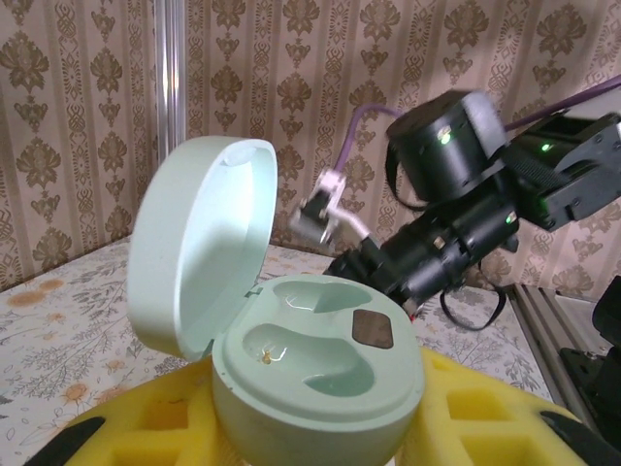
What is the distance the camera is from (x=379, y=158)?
27.86 inches

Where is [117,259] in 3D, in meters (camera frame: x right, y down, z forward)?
(-0.328, 0.044, 0.629)

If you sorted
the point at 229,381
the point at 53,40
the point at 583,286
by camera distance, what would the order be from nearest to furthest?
the point at 229,381
the point at 53,40
the point at 583,286

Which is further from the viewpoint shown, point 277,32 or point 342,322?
point 277,32

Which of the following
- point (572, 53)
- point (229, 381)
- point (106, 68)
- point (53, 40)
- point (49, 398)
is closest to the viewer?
point (229, 381)

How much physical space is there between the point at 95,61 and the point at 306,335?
0.700 meters

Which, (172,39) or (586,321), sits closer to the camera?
(586,321)

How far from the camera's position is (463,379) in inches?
2.82

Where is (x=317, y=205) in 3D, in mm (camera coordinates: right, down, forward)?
(3, -23, 302)

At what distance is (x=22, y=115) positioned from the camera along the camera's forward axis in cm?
50.9

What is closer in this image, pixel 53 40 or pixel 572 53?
pixel 53 40

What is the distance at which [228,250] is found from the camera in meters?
0.091

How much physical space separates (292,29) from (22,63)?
0.419m

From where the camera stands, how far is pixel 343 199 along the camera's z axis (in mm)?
751

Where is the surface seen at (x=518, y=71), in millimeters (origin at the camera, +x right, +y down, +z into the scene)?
(333, -264, 609)

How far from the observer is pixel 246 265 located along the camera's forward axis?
0.100m

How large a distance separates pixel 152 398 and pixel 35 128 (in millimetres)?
615

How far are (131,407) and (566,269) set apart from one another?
78.7 cm

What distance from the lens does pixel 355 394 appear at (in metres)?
0.064

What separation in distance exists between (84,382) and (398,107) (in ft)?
2.007

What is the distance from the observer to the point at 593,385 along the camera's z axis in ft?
1.419

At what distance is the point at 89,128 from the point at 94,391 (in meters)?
0.440

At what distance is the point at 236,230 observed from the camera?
3.67 inches
